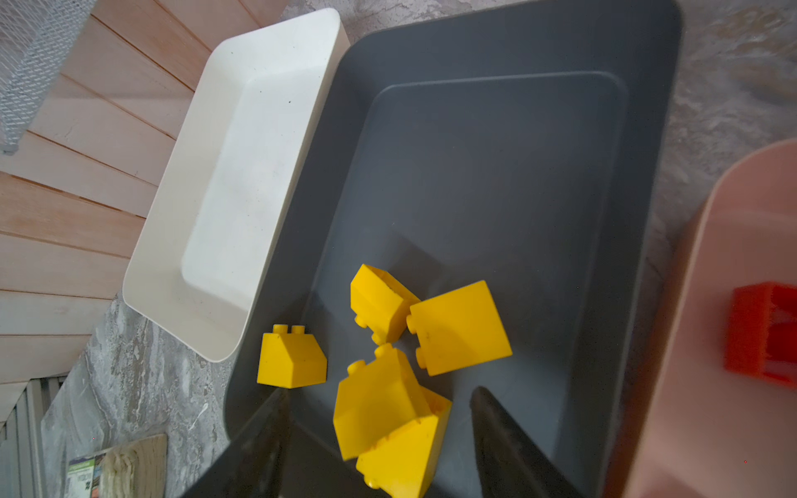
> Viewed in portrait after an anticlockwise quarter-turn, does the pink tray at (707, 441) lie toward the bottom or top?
Top
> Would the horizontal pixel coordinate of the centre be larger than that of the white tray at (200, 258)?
Yes
